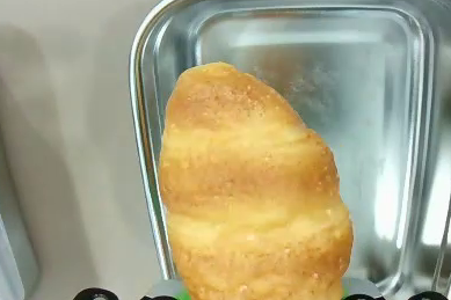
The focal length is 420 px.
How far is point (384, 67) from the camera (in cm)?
18.6
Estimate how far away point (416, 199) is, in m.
0.198
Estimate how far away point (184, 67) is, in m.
0.170
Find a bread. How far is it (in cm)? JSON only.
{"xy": [261, 233], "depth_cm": 8.8}
